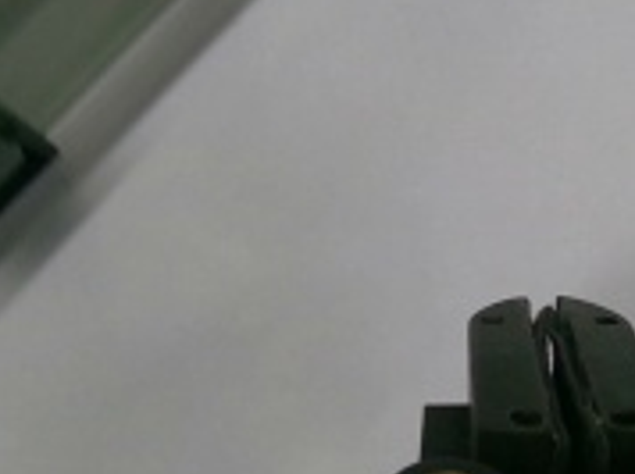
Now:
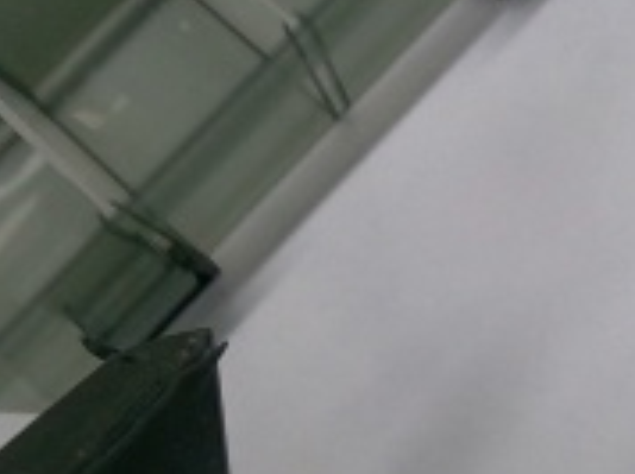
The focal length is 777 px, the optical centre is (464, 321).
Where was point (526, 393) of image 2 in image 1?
[430, 291]
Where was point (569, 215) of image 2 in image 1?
[474, 89]
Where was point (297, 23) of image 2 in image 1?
out of view
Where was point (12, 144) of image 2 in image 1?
out of view
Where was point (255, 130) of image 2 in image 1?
out of view
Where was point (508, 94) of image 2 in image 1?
out of view
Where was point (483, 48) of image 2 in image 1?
out of view
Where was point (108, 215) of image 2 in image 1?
out of view
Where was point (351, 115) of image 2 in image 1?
out of view
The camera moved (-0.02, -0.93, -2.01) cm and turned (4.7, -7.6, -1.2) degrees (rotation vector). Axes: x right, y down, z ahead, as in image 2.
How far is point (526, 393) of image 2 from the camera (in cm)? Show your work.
In image 1: (430, 291)
Lens distortion: small
With the camera's turn undone = (430, 291) rotated by (-4.7, 7.6, 1.2) degrees = (533, 355)
Parallax in y = 355 - 393 = -38 px
Pixels from centre = 355 - 321 = 34 px
Depth = (focal length · move down - pixels from centre · move ahead) / parallax = (777 · (-0.93) - 34 · (-2.01)) / (-38) = (-722.61 - (-68.34)) / (-38) = -654.27 / (-38) = 17.2 cm
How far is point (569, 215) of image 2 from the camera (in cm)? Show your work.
In image 1: (474, 89)
Lens distortion: small
With the camera's turn undone = (474, 89) rotated by (-4.7, 7.6, 1.2) degrees = (581, 156)
Parallax in y = 156 - 215 = -59 px
Pixels from centre = 156 - 321 = -165 px
Depth = (focal length · move down - pixels from centre · move ahead) / parallax = (777 · (-0.93) - (-165) · (-2.01)) / (-59) = (-722.61 - 331.65) / (-59) = -1054.26 / (-59) = 17.9 cm
